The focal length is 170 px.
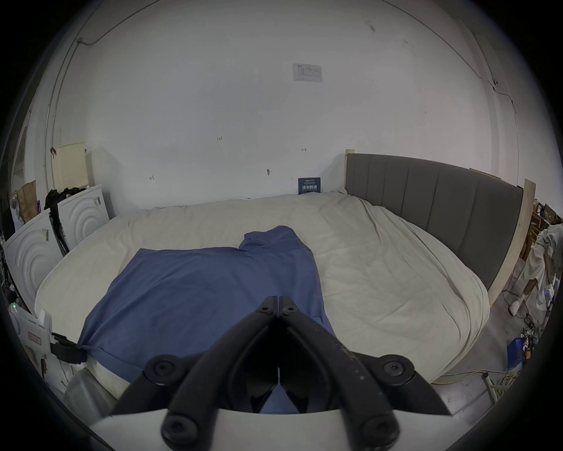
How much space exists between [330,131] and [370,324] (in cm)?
124.4

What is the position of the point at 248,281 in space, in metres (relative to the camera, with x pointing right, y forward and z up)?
(-0.083, 0.392, -0.136)

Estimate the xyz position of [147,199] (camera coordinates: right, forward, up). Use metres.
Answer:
(-1.153, 1.116, 0.227)

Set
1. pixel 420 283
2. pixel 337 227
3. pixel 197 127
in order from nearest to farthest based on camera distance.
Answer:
pixel 420 283, pixel 337 227, pixel 197 127

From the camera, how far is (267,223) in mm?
713

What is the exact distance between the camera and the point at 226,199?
1216 mm

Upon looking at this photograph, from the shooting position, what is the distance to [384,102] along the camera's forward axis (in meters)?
0.994

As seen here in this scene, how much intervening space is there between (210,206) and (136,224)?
1.701 feet

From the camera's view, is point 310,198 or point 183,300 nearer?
point 183,300

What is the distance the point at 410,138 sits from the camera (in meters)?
1.132

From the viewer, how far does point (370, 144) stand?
1.147 metres

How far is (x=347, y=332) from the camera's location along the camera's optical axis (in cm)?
25.4

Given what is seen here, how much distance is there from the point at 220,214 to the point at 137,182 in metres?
0.973

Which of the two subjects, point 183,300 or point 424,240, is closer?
point 183,300

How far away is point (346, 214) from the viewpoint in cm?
74.8

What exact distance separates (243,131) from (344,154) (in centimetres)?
77.9

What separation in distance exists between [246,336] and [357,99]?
1539 millimetres

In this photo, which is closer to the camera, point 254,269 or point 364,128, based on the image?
point 254,269

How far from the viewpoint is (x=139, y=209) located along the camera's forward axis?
3.711 feet

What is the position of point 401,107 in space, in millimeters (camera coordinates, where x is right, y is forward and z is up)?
(1107, 1006, 1097)

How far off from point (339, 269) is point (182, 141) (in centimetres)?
130.2

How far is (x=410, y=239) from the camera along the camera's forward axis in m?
0.476

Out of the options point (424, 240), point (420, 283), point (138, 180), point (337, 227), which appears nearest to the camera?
point (420, 283)
